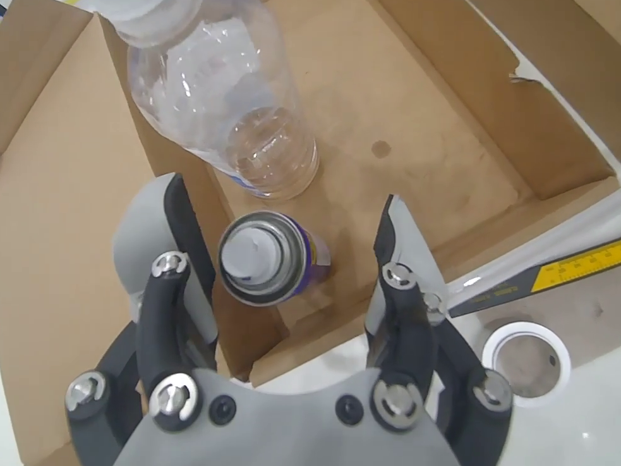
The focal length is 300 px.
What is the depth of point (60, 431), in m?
0.224
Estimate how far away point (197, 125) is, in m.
0.117
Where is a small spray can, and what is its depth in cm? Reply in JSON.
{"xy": [266, 261], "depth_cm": 12.3}
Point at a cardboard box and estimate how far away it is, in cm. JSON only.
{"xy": [393, 101], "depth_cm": 23.5}
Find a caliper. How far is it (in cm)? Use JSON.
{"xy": [601, 253], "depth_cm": 17.3}
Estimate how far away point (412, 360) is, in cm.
7.1
